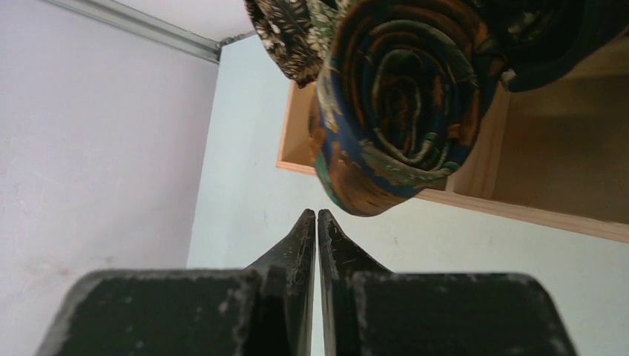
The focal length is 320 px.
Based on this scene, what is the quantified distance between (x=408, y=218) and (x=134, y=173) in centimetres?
47.9

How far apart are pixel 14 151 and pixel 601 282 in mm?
623

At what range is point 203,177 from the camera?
1.664 ft

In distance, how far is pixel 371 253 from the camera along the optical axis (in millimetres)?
253

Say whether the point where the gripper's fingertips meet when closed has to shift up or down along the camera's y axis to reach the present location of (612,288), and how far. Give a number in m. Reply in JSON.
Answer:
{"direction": "down", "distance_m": 0.034}

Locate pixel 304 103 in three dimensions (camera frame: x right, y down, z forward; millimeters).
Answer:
(-11, -63, 269)

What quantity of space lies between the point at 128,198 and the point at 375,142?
531 mm

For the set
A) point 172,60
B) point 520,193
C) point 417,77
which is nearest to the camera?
point 417,77

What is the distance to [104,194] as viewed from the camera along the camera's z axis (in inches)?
19.98

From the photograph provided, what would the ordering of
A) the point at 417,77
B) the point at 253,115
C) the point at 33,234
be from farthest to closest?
the point at 33,234 → the point at 253,115 → the point at 417,77

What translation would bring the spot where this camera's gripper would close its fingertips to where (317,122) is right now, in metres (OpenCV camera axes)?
(0.001, -0.046, 0.008)

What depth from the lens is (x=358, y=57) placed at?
5.35 inches

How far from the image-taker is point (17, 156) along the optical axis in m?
0.433

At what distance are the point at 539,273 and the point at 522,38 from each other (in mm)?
123

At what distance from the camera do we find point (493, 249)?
189 mm

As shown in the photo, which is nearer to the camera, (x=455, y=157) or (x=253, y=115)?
(x=455, y=157)

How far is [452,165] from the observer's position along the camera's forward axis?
0.427ft

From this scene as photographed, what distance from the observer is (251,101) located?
0.420 m

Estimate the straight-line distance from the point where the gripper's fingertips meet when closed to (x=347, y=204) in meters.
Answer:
0.020

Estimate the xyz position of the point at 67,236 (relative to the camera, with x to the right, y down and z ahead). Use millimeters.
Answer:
(-382, 89, 482)

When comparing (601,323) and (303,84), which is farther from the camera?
(303,84)

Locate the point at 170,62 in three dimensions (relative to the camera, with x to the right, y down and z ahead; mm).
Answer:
(-252, -199, 546)

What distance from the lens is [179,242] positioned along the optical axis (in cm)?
59.4

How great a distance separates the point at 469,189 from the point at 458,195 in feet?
0.065

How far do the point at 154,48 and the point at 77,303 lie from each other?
59.6 centimetres

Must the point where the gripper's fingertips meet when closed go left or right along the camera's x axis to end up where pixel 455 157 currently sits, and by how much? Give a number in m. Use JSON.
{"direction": "right", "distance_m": 0.058}

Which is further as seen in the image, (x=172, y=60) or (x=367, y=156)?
(x=172, y=60)
